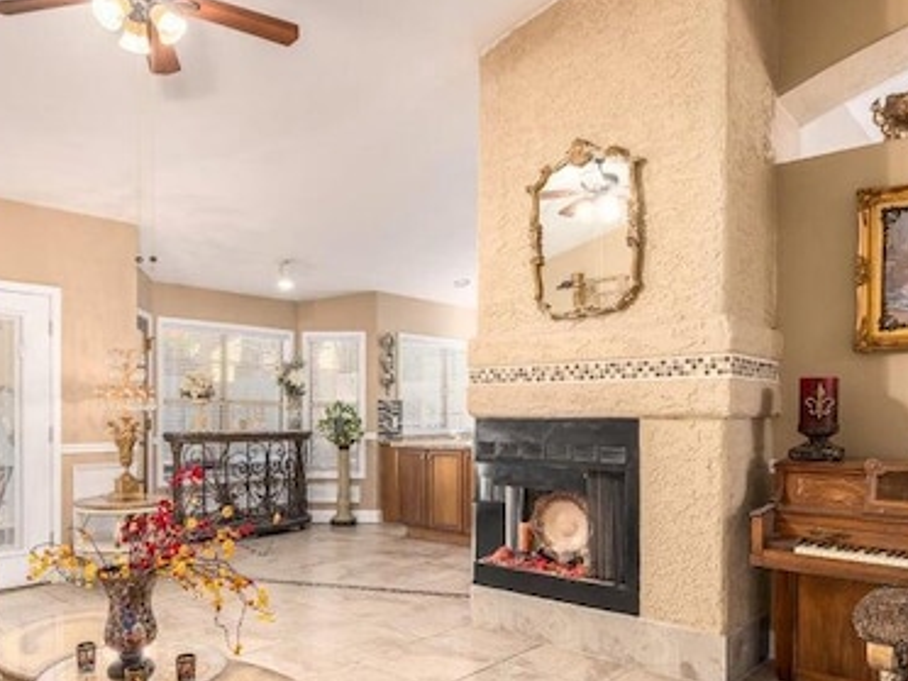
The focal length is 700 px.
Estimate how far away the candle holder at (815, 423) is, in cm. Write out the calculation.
Opposite edges: (816, 375), (815, 461)
Real size ≈ 37.4 cm
Size in the image = √((816 - 815)² + (461 - 375)²) = 86 px
Distance from the camera = focal length · real size / size in the image = 700 · 37.4 / 86 = 304.4 cm
